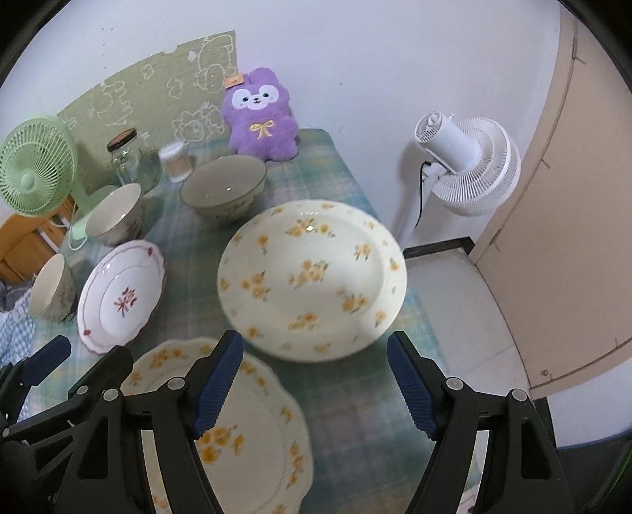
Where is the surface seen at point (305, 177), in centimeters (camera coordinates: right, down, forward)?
(-1.6, -16.2, 40.1)

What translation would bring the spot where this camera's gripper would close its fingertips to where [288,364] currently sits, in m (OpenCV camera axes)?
(-0.027, 0.057, 0.103)

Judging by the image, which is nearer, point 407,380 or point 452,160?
point 407,380

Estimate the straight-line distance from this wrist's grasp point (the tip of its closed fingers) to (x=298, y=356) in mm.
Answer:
88

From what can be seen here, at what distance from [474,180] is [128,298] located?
70.4 cm

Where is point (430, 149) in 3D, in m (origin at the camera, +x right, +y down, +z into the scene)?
(0.264, -0.276, 0.459)

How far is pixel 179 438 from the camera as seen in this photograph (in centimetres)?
4.5

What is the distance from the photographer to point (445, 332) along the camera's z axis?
0.967m

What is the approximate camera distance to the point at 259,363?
0.197 m

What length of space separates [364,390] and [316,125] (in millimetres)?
573

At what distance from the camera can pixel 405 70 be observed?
420mm

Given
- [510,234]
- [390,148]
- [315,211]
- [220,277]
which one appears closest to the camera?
[220,277]

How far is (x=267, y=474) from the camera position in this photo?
16.3cm

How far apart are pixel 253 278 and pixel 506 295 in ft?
4.066

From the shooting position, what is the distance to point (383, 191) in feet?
2.500

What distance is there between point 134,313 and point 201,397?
0.914 feet

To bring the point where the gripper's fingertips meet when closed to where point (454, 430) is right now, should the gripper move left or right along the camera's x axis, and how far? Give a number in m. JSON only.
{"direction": "right", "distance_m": 0.037}

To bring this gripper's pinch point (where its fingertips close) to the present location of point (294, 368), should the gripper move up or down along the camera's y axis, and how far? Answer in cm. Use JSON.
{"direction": "down", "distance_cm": 6.1}

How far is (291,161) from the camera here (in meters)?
0.433

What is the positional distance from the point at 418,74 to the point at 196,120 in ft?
1.856

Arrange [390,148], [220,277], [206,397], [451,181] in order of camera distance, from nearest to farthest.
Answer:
[206,397] < [220,277] < [451,181] < [390,148]

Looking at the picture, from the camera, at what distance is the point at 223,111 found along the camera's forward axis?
0.382 metres

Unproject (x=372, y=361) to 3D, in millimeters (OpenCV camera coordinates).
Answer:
(59, 92, 231)

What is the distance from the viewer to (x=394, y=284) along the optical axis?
244 millimetres

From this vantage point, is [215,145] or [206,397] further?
[215,145]

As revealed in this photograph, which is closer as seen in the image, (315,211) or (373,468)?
(373,468)

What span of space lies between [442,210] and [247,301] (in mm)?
987
